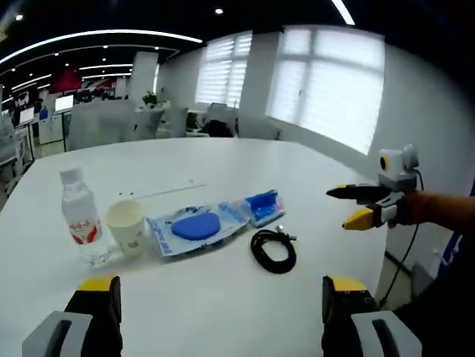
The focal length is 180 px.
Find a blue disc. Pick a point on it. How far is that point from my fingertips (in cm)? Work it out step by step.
Where the fingertips would meet: pixel (227, 262), depth ≈ 12.4 cm
Blue disc: pixel (196, 226), depth ≈ 36.7 cm
Ahead = object depth - fingertip depth = 36.7 - 12.4 = 24.3 cm
Right of the fingertips ≈ -7.0 cm
Down from the fingertips ≈ 2.0 cm
Straight-line distance = sqrt(ahead^2 + right^2 + down^2) = sqrt(24.3^2 + (-7.0)^2 + 2.0^2) = 25.4 cm
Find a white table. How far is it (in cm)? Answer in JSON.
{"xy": [221, 317], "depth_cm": 22.0}
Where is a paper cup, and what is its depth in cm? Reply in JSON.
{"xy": [127, 225], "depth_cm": 24.6}
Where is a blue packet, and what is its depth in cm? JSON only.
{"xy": [264, 207], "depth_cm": 47.1}
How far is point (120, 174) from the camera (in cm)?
53.5
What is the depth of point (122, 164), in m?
0.600
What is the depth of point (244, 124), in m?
2.727
